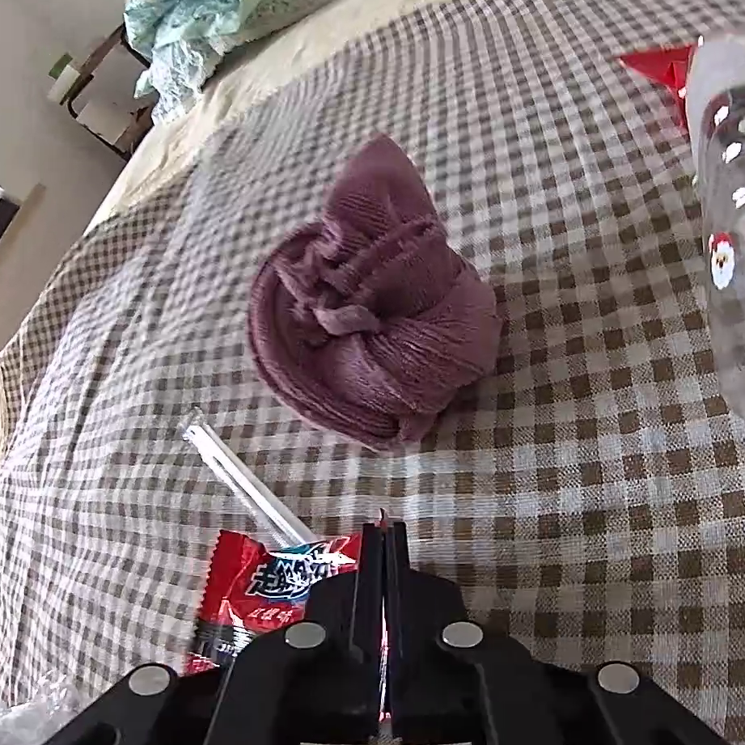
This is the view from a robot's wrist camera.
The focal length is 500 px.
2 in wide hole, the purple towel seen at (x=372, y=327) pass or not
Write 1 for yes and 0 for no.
0

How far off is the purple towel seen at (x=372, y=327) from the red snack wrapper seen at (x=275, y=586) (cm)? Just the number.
8.2

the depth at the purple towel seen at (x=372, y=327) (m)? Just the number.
0.136

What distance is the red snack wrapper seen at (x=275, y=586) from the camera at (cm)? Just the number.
14.2

